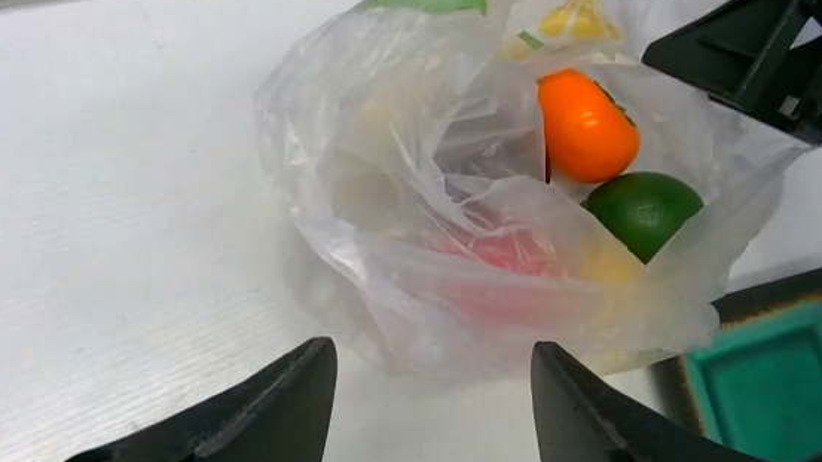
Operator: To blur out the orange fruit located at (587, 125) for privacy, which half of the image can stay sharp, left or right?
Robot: left
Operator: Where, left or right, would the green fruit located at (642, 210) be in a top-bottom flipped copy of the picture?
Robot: right
